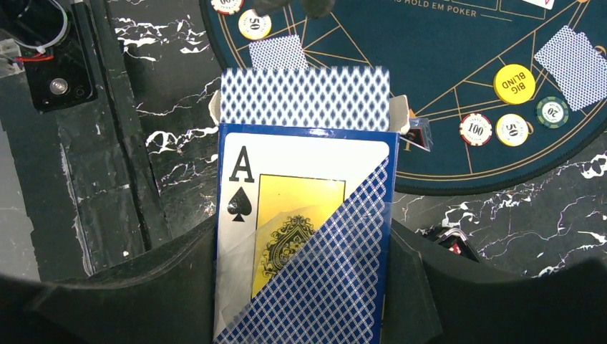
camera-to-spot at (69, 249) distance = 35 centimetres
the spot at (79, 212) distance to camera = 36 centimetres
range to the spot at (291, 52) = 38 centimetres
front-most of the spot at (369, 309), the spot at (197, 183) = the spot at (369, 309)
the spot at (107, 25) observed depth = 38 centimetres
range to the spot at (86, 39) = 38 centimetres
